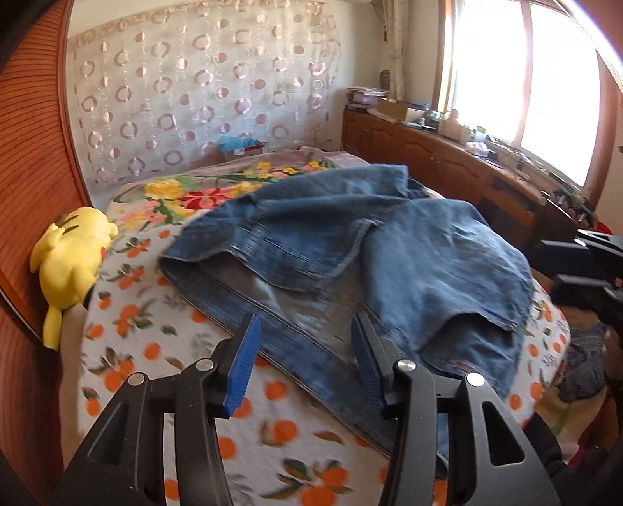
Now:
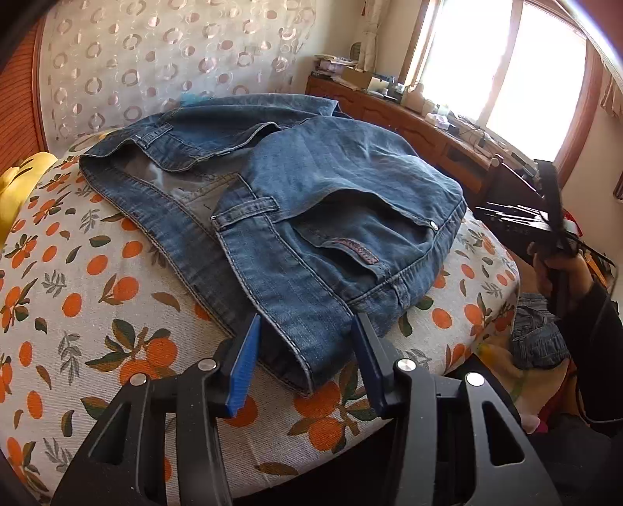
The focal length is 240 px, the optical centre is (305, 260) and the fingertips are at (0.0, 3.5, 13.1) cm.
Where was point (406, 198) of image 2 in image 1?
[492, 297]
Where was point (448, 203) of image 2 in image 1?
[523, 294]
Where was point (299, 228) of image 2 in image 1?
[423, 354]
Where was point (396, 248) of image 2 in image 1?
[496, 363]
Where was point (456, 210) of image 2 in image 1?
[528, 299]
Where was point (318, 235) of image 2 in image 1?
[438, 358]
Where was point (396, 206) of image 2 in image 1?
[490, 314]
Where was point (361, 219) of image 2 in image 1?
[468, 337]
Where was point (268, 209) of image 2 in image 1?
[400, 344]
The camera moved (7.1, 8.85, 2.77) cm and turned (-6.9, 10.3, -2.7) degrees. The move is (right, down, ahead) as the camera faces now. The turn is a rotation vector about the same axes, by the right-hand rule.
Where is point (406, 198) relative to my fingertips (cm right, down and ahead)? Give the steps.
In image 1: (492, 297)
Lens distortion: too large to triangulate
Depth by eye ≈ 21.6 cm
Right of the camera ≈ 9.9 cm
Down from the camera ≈ -6.1 cm
Offset = (right, down, depth) − fingertips = (9.9, -6.1, 21.6) − (0.0, 3.5, 13.1) = (9.9, -9.6, 8.5) cm
Between the fingers? no
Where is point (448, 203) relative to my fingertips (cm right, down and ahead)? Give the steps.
In image 1: (523, 294)
Lens distortion: too large to triangulate
Depth by eye ≈ 22.3 cm
Right of the camera ≈ 15.6 cm
Down from the camera ≈ -6.2 cm
Offset = (right, down, depth) − fingertips = (15.6, -6.2, 22.3) − (0.0, 3.5, 13.1) = (15.6, -9.7, 9.2) cm
Between the fingers? no
